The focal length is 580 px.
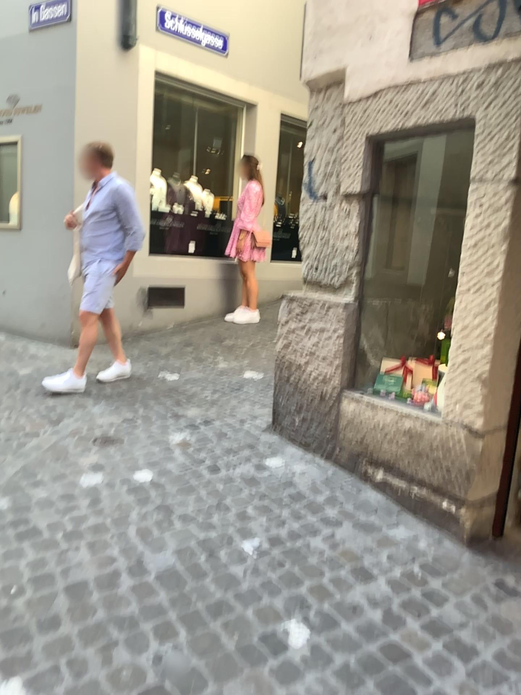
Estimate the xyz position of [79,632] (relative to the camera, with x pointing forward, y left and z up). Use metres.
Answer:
(1.79, 0.57, -0.89)

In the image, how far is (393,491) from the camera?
275 cm

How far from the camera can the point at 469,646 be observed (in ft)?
6.17

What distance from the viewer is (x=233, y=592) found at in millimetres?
2033

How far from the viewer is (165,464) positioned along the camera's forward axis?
2.96 metres

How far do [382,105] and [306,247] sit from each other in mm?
826

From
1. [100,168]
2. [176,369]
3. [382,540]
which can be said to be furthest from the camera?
[176,369]

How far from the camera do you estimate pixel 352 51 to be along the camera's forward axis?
2789mm

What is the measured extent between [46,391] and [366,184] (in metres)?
2.60

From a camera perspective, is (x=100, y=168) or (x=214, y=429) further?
(x=100, y=168)

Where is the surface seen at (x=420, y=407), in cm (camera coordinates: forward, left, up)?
(294, -81, -31)

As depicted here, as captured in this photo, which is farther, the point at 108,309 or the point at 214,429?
the point at 108,309

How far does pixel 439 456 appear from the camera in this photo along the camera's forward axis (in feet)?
8.19

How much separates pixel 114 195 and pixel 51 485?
2.13 m

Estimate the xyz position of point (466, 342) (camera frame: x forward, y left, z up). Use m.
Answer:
(2.38, -0.84, 0.01)

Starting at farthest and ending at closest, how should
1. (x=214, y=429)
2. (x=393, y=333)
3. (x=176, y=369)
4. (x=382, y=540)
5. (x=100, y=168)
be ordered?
(x=176, y=369) → (x=100, y=168) → (x=214, y=429) → (x=393, y=333) → (x=382, y=540)

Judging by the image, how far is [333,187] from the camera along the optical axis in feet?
9.76

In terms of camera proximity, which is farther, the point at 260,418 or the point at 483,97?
the point at 260,418

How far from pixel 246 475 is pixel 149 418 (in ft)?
3.18

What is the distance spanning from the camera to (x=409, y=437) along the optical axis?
104 inches

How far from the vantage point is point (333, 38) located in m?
2.86

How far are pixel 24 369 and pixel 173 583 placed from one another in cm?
297

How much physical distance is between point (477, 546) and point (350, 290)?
1.33 meters
